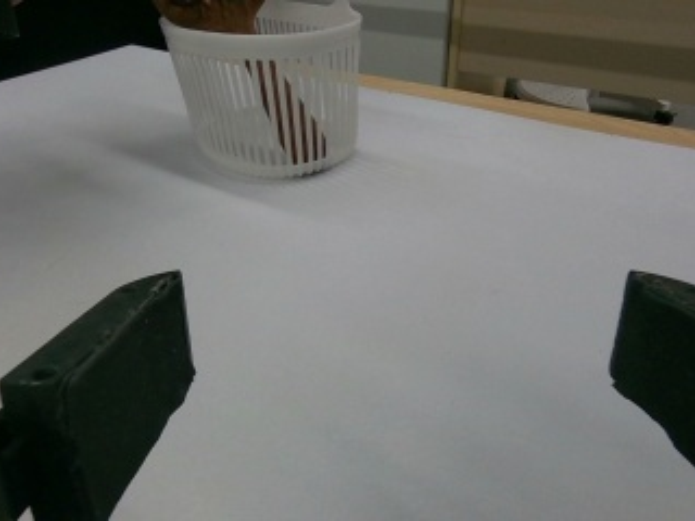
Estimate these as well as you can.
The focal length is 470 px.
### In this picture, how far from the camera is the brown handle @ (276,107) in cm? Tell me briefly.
Somewhere near 29.4 centimetres.

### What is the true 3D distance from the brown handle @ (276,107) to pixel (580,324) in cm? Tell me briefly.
roughly 21.2 centimetres

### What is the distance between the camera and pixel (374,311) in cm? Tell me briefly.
About 22.6 centimetres from the camera.

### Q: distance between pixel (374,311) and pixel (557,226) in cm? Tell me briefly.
Somewhere around 13.1 centimetres.

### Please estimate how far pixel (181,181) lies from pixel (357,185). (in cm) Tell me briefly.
Around 12.5 centimetres, point to point.

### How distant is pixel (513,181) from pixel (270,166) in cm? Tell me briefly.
Close to 16.6 centimetres.

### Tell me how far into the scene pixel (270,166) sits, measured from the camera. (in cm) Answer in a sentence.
It's roughly 32.0 centimetres from the lens.

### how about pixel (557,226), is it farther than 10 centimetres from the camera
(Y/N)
Y

